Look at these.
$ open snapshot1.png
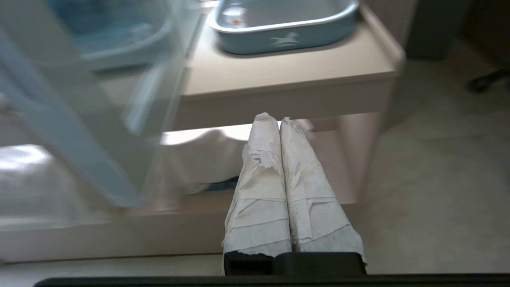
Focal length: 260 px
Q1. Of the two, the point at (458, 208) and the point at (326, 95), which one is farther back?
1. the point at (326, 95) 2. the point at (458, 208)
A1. 2

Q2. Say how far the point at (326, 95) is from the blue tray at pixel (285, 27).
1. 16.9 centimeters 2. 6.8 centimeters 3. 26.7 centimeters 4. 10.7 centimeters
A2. 1

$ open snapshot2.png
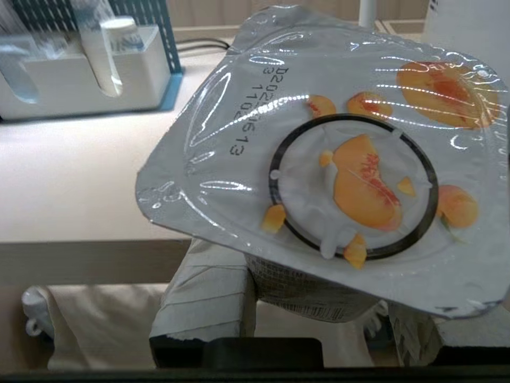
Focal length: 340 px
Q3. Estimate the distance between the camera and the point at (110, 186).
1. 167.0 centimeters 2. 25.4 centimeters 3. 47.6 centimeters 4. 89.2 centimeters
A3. 3

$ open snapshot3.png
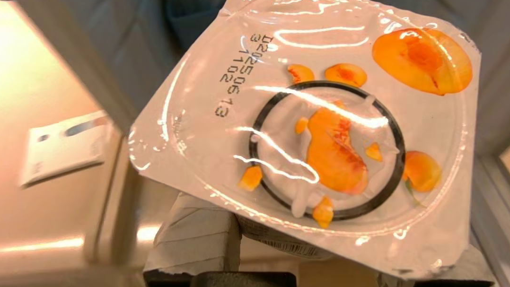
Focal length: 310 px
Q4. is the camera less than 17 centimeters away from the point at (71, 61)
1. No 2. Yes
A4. 1

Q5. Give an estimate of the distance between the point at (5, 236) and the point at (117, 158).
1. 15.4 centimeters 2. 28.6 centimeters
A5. 1

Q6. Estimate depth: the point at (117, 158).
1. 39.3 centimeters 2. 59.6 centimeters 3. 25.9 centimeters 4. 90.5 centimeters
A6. 1

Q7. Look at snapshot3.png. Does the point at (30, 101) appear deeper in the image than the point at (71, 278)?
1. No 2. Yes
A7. 2

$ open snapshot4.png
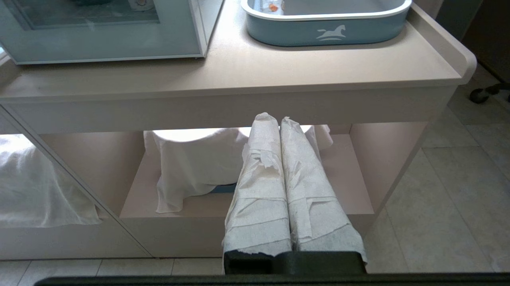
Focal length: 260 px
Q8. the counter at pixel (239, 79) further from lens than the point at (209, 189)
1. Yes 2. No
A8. 2

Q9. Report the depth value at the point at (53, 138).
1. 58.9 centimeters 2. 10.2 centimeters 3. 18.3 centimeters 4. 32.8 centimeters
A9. 1

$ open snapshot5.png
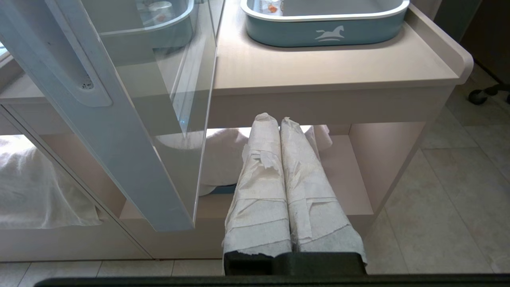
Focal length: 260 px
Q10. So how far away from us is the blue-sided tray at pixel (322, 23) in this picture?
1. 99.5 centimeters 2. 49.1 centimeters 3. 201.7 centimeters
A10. 2

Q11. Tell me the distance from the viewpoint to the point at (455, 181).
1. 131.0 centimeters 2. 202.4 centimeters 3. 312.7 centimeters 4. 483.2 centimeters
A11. 1

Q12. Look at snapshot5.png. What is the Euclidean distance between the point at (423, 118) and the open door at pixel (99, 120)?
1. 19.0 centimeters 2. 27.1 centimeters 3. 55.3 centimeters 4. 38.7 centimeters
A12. 3

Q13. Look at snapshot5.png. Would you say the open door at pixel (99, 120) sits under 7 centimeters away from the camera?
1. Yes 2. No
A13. 2

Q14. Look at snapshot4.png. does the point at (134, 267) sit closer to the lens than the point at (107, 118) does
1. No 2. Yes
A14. 1

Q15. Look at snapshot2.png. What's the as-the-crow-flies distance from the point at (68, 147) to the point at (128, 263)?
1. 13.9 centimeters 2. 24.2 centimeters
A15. 2

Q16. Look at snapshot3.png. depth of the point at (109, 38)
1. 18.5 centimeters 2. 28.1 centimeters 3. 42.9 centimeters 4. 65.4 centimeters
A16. 2

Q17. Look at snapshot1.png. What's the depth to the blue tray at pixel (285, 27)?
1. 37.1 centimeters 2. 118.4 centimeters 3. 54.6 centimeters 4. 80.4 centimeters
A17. 3

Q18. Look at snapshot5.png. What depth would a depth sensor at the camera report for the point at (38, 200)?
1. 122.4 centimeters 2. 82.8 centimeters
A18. 2

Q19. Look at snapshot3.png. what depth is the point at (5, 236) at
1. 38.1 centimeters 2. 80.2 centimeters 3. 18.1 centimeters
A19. 1

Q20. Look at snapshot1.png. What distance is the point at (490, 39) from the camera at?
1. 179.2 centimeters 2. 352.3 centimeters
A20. 1

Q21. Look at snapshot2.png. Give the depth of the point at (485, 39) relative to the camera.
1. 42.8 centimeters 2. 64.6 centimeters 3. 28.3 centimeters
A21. 1

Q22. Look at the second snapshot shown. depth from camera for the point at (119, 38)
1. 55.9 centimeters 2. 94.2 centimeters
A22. 1

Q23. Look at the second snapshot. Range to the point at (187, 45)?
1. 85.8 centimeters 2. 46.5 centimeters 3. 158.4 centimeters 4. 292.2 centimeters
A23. 1

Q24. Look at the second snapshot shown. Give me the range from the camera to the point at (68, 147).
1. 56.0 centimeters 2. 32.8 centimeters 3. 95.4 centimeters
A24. 1

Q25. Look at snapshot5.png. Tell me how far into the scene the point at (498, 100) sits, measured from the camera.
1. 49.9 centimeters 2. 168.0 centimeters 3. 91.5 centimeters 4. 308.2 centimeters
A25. 2

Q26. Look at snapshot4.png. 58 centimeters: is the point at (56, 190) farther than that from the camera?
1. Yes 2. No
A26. 1

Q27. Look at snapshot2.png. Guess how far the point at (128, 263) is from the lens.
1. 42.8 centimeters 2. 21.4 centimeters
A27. 1

